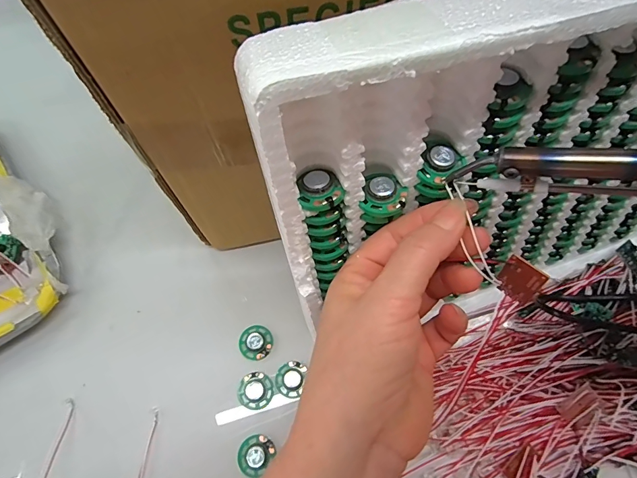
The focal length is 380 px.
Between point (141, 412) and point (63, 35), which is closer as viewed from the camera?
point (63, 35)

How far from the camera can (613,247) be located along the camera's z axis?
334 mm

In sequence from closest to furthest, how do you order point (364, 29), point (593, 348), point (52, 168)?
point (364, 29)
point (593, 348)
point (52, 168)

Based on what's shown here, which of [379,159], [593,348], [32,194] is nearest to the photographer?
[379,159]

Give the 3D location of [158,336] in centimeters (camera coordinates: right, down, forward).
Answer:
(-13.9, 8.4, 33.9)

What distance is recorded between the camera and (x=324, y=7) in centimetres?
16.6

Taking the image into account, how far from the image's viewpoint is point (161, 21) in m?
0.161

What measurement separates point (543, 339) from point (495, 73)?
9.29 inches

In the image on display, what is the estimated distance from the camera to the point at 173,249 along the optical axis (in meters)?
0.372

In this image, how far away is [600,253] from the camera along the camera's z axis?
33.7cm

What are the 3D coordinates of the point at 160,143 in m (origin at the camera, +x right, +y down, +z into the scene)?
(-0.092, -0.055, 0.224)

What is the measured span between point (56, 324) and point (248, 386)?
7.01 inches

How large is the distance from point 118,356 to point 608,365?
39.1 cm

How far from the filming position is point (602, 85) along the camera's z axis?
0.620ft

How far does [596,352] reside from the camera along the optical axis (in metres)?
0.294

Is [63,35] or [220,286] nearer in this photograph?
[63,35]

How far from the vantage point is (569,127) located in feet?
0.685

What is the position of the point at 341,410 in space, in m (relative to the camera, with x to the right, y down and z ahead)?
(0.009, 0.069, 0.155)

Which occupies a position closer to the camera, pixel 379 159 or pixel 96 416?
pixel 379 159

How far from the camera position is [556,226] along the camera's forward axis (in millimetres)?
292

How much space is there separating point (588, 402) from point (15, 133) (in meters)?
0.579

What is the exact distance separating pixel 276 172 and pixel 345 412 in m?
0.100

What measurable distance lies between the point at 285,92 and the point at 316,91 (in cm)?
1.1
